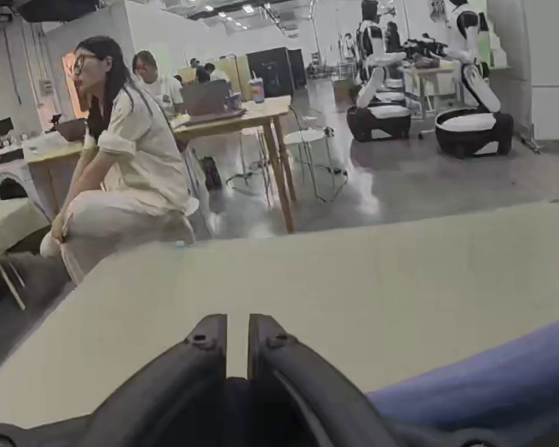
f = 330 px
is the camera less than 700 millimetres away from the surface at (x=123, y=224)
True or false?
False
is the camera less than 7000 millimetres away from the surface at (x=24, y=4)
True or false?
True
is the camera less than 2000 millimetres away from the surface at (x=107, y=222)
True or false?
True
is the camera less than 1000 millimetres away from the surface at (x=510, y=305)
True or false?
True
